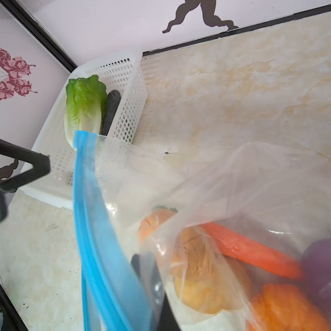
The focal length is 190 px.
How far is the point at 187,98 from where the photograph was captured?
42.0cm

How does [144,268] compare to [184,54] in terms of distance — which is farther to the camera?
[184,54]

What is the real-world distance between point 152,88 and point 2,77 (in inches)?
21.16

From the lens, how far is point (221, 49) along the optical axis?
43.2cm

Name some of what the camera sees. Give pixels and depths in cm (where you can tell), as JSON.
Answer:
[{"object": "blue zipper", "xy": [91, 229]}, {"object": "napa cabbage", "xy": [84, 105], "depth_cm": 41.6}, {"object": "white perforated basket", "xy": [128, 75]}, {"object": "eggplant", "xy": [112, 109]}, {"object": "carrot", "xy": [250, 251], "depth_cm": 25.1}]

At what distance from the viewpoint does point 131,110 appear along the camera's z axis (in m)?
0.388

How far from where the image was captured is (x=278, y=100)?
1.096 ft

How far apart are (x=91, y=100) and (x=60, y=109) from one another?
0.374 feet

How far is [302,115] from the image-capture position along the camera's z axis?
0.310 metres

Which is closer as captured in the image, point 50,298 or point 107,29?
point 50,298

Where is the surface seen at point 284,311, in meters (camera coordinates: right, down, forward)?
(0.115, 0.134, 0.206)

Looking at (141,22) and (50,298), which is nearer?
(50,298)

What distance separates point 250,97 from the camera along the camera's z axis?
357 millimetres

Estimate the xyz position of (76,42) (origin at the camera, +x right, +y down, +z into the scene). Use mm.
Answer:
(-336, -433, 643)

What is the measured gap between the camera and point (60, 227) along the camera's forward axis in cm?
43.6

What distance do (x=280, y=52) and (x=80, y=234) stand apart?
0.443 m

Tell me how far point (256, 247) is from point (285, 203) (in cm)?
7.2

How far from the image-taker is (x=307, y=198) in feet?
0.883
